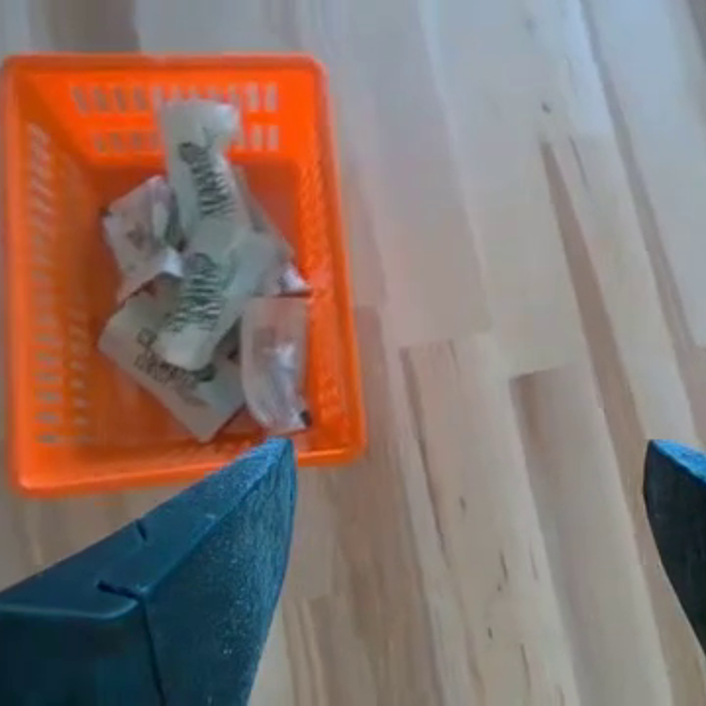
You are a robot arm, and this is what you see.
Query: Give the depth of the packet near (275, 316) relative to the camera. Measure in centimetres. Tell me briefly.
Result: It's roughly 26.3 cm from the lens.
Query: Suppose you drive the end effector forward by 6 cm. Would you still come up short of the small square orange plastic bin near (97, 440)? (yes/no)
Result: yes
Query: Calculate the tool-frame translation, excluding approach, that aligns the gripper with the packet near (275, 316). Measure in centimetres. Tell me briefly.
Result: The gripper should go 6.9 cm left and 2.2 cm down.
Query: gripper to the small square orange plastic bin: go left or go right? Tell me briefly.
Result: It's left for the small square orange plastic bin.
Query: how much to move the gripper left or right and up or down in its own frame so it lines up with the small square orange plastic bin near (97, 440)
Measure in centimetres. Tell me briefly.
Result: You'd move 13.8 cm left and 6.5 cm down.
